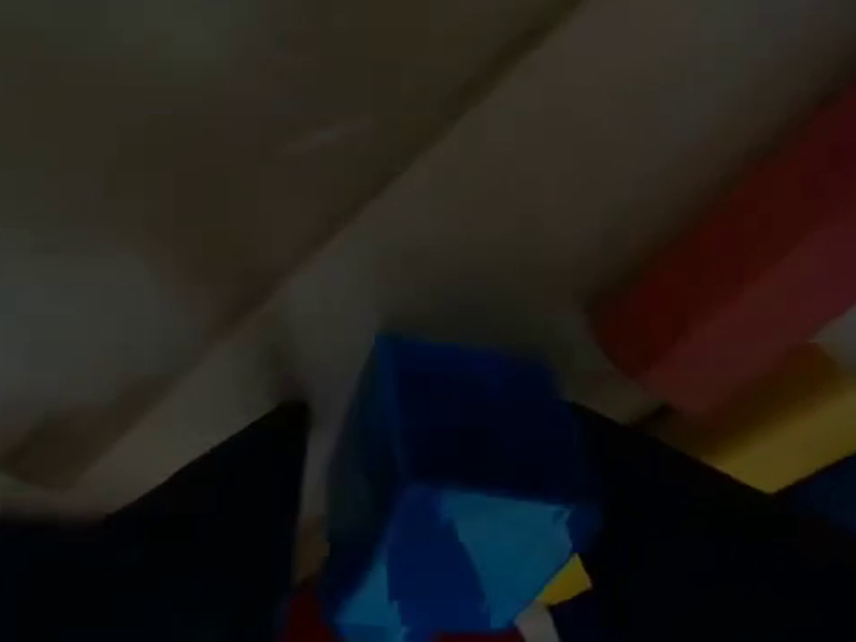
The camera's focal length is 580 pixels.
Query: Looking at this frame, should the TCP go left to align with the long red block located at x=776, y=268?
Result: No
Query: Please say distance from gripper finger tip until the blue block located at x=462, y=444.
Result: Approx. 1.2 inches
